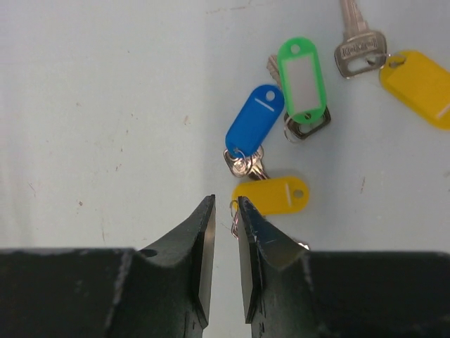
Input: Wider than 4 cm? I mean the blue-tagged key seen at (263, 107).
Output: No.
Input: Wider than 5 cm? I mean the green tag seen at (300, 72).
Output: No.
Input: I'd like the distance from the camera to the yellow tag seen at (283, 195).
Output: About 16.9 cm.
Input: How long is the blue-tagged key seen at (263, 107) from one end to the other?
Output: About 5.0 cm.
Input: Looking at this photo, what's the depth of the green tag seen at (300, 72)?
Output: About 15.7 cm.
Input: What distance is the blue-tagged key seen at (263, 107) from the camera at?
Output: About 16.8 cm.
